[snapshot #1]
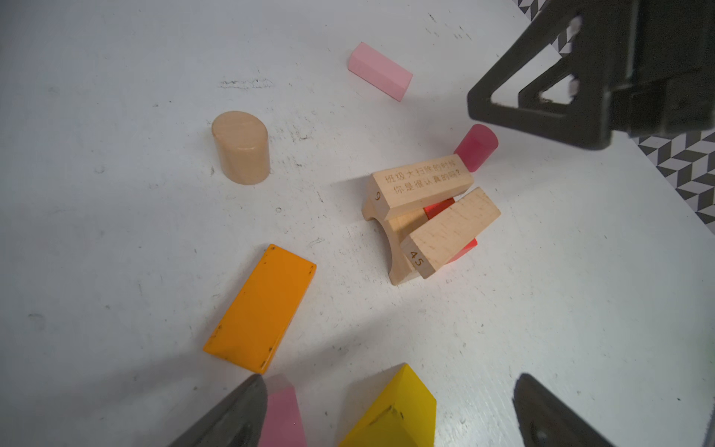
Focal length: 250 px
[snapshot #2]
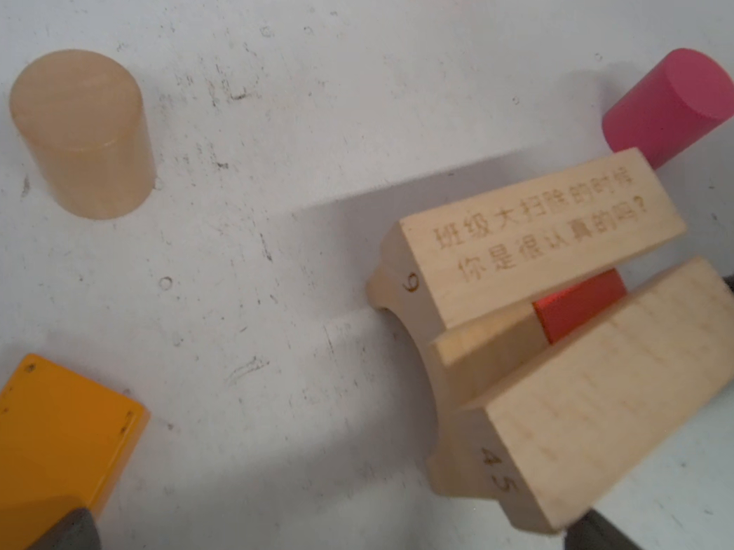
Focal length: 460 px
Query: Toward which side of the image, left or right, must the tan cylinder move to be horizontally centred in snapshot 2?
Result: Right.
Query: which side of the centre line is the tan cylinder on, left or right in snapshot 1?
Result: Left.
